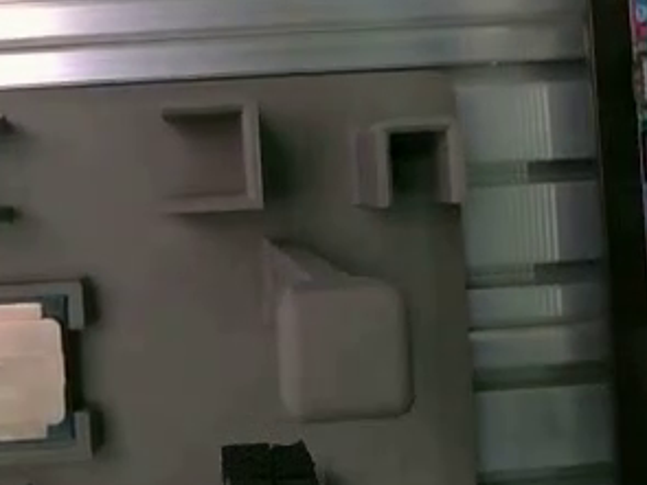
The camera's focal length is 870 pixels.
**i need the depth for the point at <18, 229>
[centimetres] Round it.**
32 cm

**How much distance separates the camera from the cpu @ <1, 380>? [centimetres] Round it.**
31 cm

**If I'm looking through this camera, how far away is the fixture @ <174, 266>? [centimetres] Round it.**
33 cm

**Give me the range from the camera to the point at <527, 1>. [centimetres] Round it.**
35 cm

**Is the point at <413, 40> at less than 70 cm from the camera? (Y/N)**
Y

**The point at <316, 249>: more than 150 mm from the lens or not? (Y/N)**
Y

